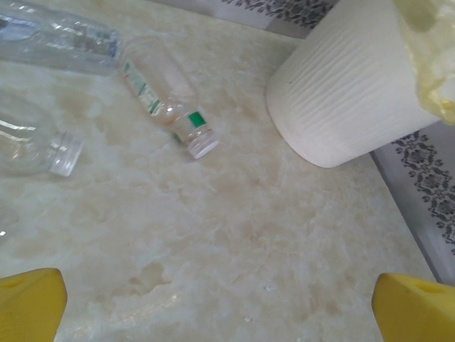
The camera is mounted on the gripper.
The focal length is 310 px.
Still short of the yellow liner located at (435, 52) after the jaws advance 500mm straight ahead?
no
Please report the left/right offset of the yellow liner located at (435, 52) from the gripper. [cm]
right by 23.6
